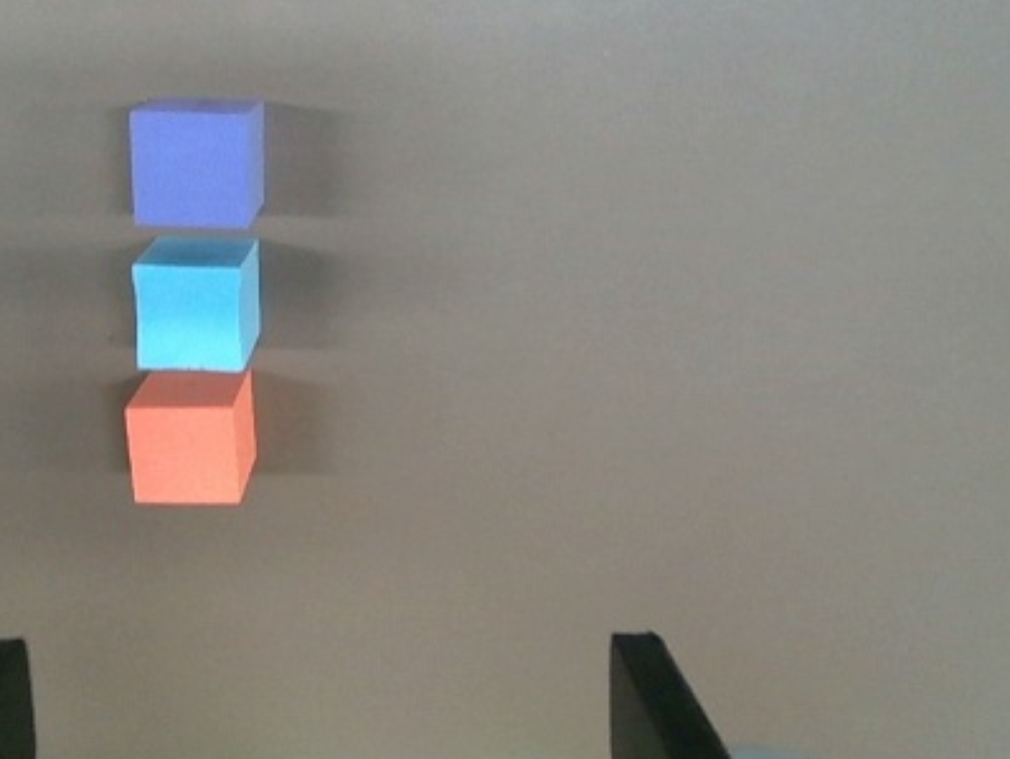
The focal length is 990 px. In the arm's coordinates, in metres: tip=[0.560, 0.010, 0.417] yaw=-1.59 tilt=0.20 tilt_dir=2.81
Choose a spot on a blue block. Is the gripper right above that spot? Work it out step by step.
Blue block: pixel (196, 288)
Going straight down, the gripper lands at: (404, 178)
Error right in the image ≈ -0.112 m
Error up in the image ≈ -0.050 m
Image right, in the arm's axes = (cos(yaw), sin(yaw)) = (cos(-1.59), sin(-1.59)) = (-0.019, -1.000)
Image up, in the arm's axes = (-sin(yaw), cos(yaw)) = (1.000, -0.019)
Move = error right · image right + error up · image up = -0.112 · (-0.019, -1.000) + (-0.050) · (1.000, -0.019) = (-0.048, 0.113) m
New position = tip + move = (0.560, 0.010) + (-0.048, 0.113) = (0.512, 0.123) m
Distance to move = √((-0.048)² + 0.113²) = 0.123 m
Lined up (within 0.02 m)? 0.123 ≥ 0.02, so no
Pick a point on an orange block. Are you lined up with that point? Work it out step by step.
Orange block: pixel (191, 422)
Going straight down, the gripper lands at: (404, 178)
Error right in the image ≈ -0.120 m
Error up in the image ≈ -0.128 m
Image right, in the arm's axes = (cos(yaw), sin(yaw)) = (cos(-1.59), sin(-1.59)) = (-0.019, -1.000)
Image up, in the arm's axes = (-sin(yaw), cos(yaw)) = (1.000, -0.019)
Move = error right · image right + error up · image up = -0.120 · (-0.019, -1.000) + (-0.128) · (1.000, -0.019) = (-0.126, 0.122) m
New position = tip + move = (0.560, 0.010) + (-0.126, 0.122) = (0.434, 0.132) m
Distance to move = √((-0.126)² + 0.122²) = 0.175 m
Lined up (within 0.02 m)? 0.175 ≥ 0.02, so no
